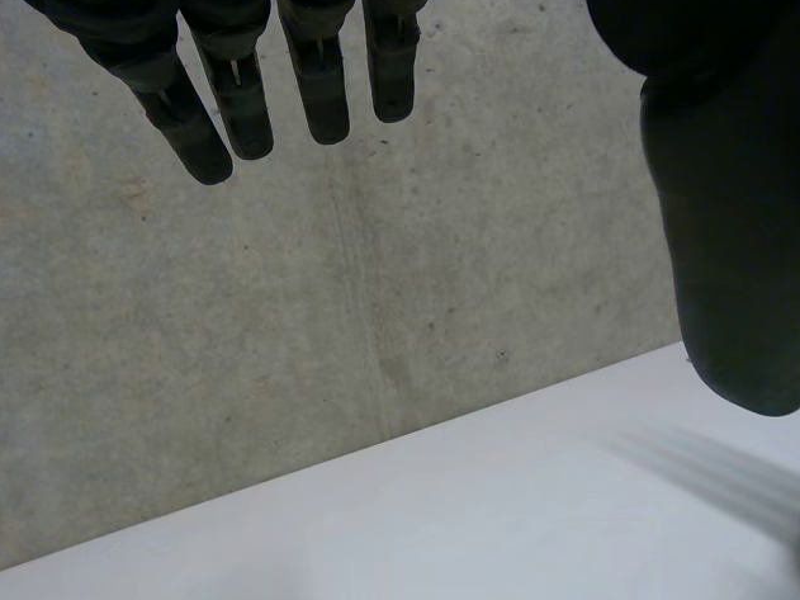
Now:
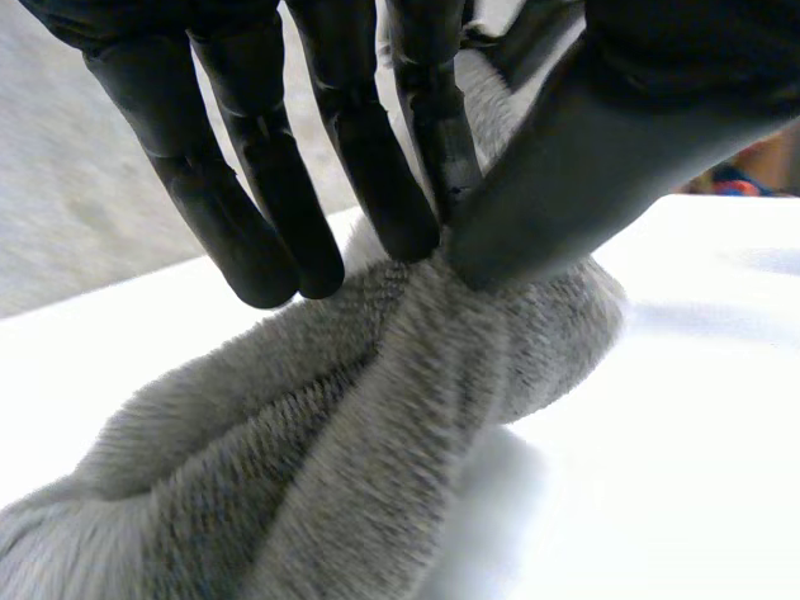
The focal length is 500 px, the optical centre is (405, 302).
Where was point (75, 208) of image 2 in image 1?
[384, 363]
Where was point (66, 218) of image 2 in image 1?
[376, 372]
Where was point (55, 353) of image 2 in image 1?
[386, 532]
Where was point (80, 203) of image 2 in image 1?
[389, 359]
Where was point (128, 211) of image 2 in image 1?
[425, 365]
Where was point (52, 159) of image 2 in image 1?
[374, 320]
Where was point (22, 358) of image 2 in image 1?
[356, 529]
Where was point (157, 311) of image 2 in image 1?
[470, 491]
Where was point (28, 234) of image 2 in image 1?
[347, 386]
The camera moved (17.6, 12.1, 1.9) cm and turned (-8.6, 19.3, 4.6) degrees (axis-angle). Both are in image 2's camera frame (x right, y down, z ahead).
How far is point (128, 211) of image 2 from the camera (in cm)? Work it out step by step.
Same point in image 1: (425, 365)
Lens distortion: small
Corrected for the turn = (425, 365) rotated by (8.6, -19.3, -4.6) degrees = (255, 295)
Parallax in x = 255 - 128 = 127 px
Pixels from centre = 255 - 405 = -150 px
Depth = (focal length × move right - pixels from centre × move ahead) / parallax = (500 × 17.6 - (-150) × 1.9) / 127 = (8800 - (-285)) / 127 = 9085 / 127 = 71.5 cm
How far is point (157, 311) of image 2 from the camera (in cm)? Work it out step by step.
Same point in image 1: (470, 491)
Lens distortion: small
Corrected for the turn = (470, 491) rotated by (8.6, -19.3, -4.6) degrees = (312, 411)
Parallax in x = 312 - 157 = 155 px
Pixels from centre = 312 - 405 = -93 px
Depth = (focal length × move right - pixels from centre × move ahead) / parallax = (500 × 17.6 - (-93) × 1.9) / 155 = (8800 - (-176.7)) / 155 = 8976.7 / 155 = 57.9 cm
